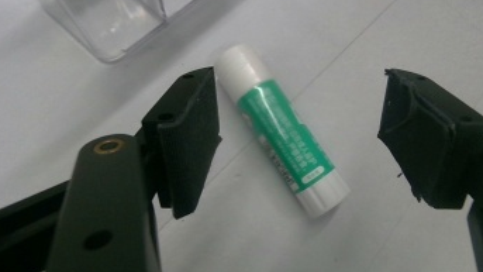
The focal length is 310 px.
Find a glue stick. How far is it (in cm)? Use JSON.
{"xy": [303, 165], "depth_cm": 14.9}
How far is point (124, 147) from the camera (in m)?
0.07
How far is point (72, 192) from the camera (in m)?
0.06
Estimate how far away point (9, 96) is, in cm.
15.7
